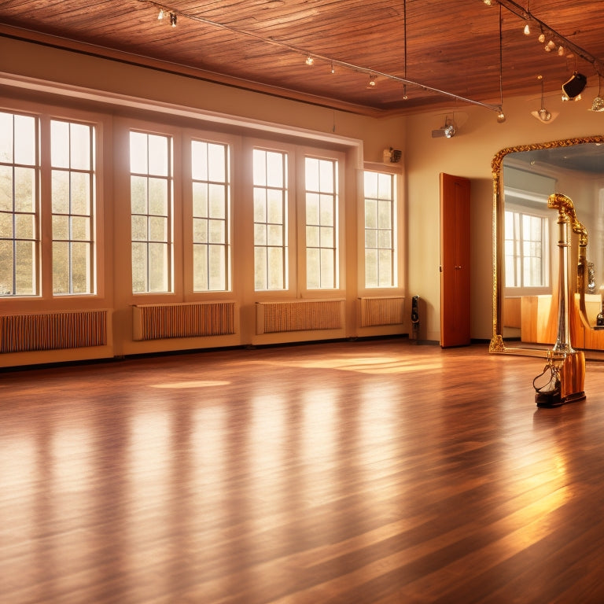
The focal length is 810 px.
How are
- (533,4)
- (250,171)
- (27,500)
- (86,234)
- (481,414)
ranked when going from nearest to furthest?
(27,500) < (481,414) < (533,4) < (86,234) < (250,171)

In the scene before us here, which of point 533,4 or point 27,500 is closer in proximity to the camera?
point 27,500

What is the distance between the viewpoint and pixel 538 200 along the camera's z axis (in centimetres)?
1042

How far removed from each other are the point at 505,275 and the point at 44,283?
19.6ft

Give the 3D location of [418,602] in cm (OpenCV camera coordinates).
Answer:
(35, 91, 246)

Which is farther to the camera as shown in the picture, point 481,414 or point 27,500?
point 481,414

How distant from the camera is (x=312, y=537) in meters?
3.09

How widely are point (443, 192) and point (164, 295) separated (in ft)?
13.8

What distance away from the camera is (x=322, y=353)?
10.7 meters

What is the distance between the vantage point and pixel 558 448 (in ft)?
15.5

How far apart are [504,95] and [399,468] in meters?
8.46

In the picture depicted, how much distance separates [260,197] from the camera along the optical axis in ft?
37.2

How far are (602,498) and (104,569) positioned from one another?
7.25ft

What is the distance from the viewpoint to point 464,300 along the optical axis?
11977 millimetres

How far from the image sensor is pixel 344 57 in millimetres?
9500

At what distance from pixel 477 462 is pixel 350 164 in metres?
8.51

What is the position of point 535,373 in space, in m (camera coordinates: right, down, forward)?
(2.44, 0.74, 8.48)

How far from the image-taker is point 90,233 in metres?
9.47

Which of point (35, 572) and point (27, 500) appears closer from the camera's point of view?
point (35, 572)

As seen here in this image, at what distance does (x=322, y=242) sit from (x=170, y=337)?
3.08 metres

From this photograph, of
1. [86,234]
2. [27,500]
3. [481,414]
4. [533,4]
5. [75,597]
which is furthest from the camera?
[86,234]

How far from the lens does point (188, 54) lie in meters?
9.40

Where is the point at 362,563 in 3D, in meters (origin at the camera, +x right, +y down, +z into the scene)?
(0.21, 0.90, 2.80)
